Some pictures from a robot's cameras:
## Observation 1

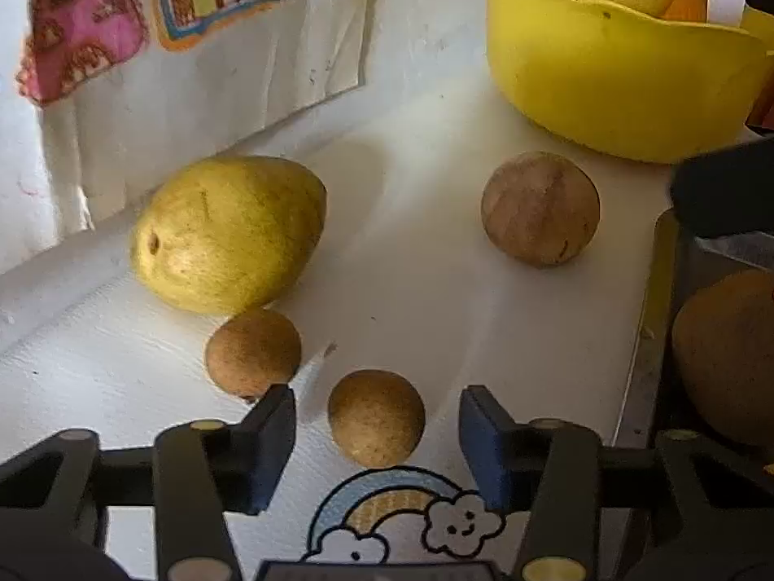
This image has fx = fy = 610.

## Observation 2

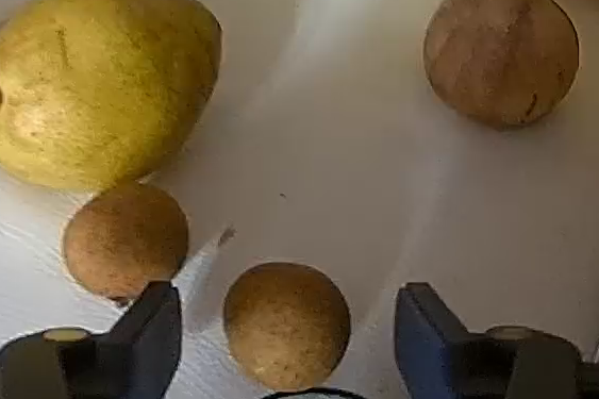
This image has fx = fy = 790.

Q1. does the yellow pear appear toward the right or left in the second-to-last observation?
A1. Left

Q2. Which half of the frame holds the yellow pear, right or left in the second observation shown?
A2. Left

